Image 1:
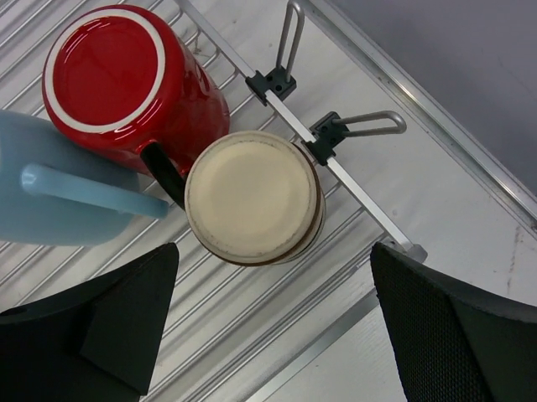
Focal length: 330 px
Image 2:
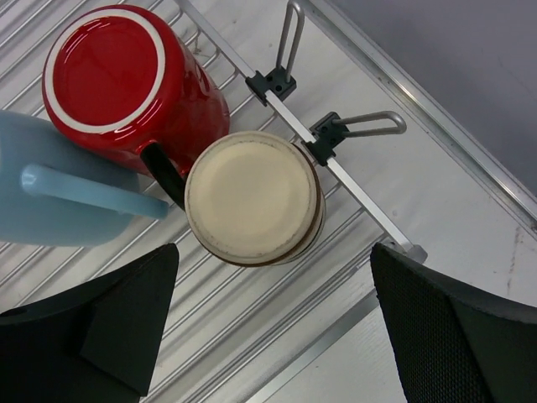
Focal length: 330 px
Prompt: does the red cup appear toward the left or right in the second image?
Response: Left.

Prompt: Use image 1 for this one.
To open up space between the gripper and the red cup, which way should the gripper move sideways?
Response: Right.

